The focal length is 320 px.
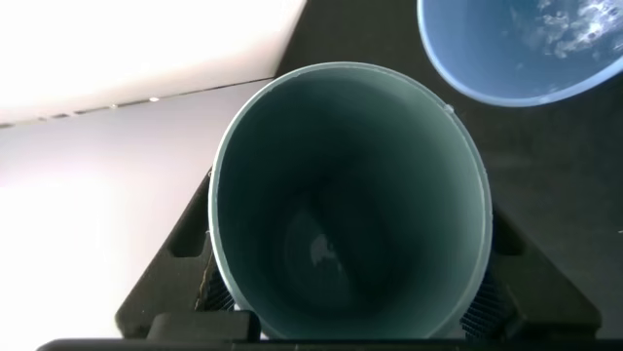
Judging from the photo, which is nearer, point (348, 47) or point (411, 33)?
point (411, 33)

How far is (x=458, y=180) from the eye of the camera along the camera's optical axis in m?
0.091

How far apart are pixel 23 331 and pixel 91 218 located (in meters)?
0.137

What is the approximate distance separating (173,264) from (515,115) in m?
0.221

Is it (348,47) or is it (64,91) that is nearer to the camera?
(348,47)

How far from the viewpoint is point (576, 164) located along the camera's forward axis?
0.596ft

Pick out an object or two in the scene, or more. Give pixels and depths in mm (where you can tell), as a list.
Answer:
- blue cup (515, 49): 153 mm
- teal cup (351, 195)

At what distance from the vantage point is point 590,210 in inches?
7.16

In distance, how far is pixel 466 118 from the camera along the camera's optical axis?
0.233m

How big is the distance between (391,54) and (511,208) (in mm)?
158

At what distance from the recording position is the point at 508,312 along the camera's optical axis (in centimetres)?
7.4

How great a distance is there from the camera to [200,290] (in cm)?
7.5

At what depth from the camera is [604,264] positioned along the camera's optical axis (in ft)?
0.600

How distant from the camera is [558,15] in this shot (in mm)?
157

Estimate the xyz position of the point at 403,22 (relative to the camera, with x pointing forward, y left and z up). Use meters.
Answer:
(0.256, -0.080, 0.124)

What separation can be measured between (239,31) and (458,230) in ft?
1.221

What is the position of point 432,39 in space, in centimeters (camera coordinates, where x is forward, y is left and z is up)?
(13.4, -5.5, 5.8)

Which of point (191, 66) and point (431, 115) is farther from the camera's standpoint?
point (191, 66)
